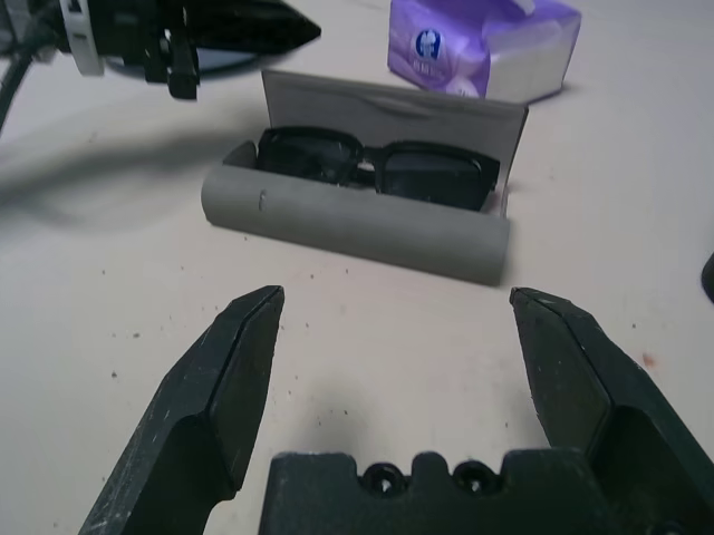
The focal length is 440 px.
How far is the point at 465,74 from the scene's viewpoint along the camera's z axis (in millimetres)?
314

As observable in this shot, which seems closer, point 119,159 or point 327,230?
point 327,230

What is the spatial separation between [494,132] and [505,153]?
0.014m

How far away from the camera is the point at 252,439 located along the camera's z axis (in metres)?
0.097

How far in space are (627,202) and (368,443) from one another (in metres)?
0.210

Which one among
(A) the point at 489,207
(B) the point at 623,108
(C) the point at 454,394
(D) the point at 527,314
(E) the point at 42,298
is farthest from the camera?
(B) the point at 623,108

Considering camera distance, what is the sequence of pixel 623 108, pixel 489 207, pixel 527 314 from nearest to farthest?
pixel 527 314, pixel 489 207, pixel 623 108

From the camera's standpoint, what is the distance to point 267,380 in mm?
111

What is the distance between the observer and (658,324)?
0.614ft

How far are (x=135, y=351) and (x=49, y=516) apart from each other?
2.34 inches

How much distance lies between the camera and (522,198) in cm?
25.4

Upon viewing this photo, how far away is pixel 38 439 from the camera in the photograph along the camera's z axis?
0.144 meters

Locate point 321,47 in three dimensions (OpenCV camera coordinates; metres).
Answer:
(-0.032, -0.216, 0.433)

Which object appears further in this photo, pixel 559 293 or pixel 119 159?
pixel 119 159

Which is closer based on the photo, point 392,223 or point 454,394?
point 454,394

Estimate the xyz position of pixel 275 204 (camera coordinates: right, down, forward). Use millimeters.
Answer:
(-38, -29, 213)

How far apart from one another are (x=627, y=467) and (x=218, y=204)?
0.197 meters

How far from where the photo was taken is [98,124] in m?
0.307

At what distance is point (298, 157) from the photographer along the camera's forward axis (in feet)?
0.815

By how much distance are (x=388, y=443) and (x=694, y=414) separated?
11.2 centimetres

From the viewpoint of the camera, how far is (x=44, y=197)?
24.3 centimetres

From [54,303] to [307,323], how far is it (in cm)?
11.1

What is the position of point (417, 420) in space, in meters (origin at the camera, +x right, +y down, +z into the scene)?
(0.022, 0.055, 0.153)
